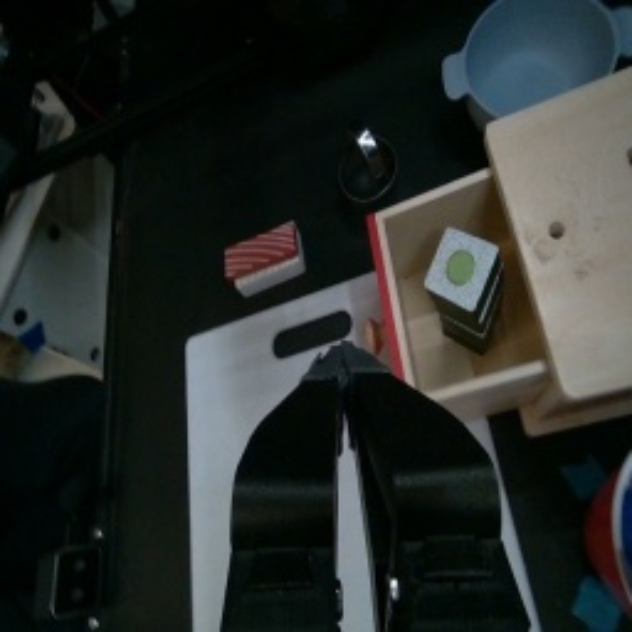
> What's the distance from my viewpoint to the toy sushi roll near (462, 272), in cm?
26.3 cm from the camera.
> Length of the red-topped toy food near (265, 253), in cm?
around 8.1 cm
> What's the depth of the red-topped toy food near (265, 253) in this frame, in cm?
Somewhere near 38.9 cm.
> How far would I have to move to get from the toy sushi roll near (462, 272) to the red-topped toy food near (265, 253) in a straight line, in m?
0.199 m
